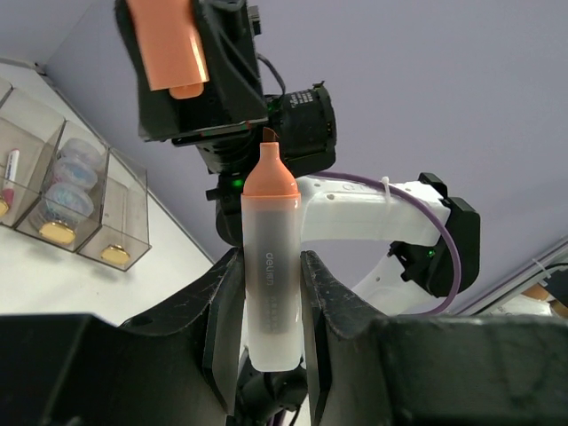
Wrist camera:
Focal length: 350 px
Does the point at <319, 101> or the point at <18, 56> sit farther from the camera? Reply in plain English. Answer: The point at <18, 56>, it's more distant.
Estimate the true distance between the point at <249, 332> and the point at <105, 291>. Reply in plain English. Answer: Around 41.1 centimeters.
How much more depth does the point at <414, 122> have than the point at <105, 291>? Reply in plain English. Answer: The point at <414, 122> is farther by 20.5 centimeters.
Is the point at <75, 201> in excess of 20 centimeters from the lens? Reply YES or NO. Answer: YES
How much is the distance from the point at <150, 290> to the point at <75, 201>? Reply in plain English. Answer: I get 17.6 centimeters.
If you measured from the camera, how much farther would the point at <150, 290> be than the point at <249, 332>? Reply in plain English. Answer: The point at <150, 290> is 40.2 centimeters farther back.
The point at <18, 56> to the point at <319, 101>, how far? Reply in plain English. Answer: Close to 73.8 centimeters.
